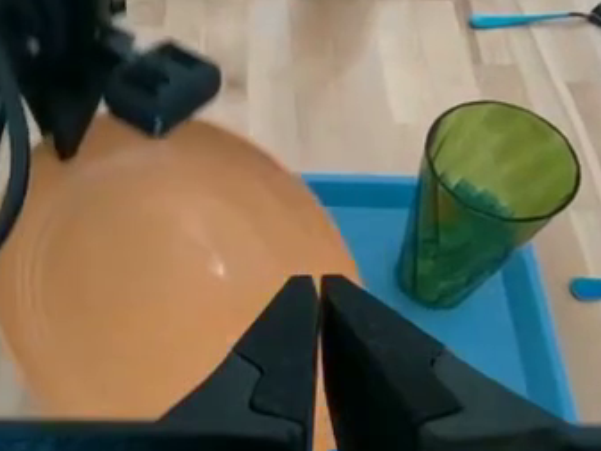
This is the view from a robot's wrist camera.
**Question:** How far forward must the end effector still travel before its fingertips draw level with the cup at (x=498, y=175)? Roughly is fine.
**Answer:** 29 centimeters

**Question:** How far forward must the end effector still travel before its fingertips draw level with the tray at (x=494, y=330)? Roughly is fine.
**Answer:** 30 centimeters

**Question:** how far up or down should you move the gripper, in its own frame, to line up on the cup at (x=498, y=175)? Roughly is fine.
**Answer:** 6 centimeters down

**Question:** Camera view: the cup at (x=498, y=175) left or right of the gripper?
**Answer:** Right

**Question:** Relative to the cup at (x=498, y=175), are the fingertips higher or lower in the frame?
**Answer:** Lower

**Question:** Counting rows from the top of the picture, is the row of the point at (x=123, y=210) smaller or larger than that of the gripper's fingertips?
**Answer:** Smaller

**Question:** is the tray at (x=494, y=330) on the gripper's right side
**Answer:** Yes

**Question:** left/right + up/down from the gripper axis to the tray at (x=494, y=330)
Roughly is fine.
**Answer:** 18 centimeters to the right; 19 centimeters down

